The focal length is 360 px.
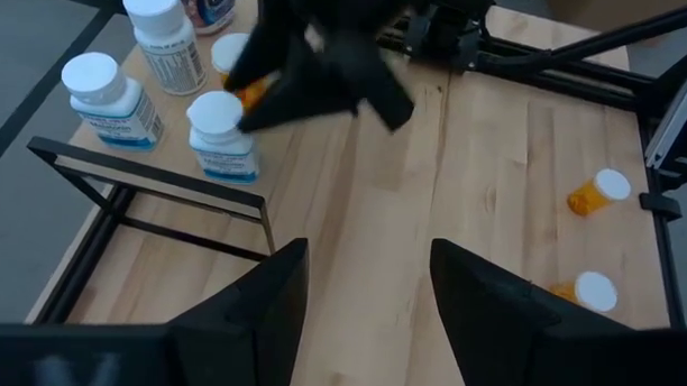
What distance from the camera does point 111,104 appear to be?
28.2cm

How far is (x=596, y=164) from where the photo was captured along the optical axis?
1.890 ft

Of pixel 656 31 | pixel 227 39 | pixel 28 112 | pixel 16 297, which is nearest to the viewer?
pixel 227 39

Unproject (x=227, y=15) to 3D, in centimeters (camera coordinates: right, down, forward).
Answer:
(-12.9, -19.8, 40.2)

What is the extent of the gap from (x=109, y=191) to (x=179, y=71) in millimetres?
218

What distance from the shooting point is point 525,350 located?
63 millimetres

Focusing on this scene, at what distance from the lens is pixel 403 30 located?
642mm

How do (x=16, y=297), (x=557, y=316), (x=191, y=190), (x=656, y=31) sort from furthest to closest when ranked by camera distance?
(x=16, y=297), (x=656, y=31), (x=191, y=190), (x=557, y=316)

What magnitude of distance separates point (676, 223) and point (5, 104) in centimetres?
213.3

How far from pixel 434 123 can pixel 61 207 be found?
1.373 meters

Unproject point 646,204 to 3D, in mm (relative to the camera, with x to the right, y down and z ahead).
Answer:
(458, 18, 545)

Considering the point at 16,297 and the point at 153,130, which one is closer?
the point at 153,130

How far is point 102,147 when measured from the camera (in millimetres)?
329

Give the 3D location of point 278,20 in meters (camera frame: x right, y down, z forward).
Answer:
(-0.046, -0.124, 0.260)

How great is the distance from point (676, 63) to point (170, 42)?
0.722 meters

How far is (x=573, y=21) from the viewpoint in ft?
6.181

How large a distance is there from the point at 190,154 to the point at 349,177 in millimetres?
234

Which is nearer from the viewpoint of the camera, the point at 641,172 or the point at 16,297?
the point at 641,172

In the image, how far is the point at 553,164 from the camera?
1.857 feet

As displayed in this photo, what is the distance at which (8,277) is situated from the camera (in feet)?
3.862

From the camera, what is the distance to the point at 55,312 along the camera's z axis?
1.278ft

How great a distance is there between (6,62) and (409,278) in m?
2.000

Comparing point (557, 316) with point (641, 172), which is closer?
point (557, 316)
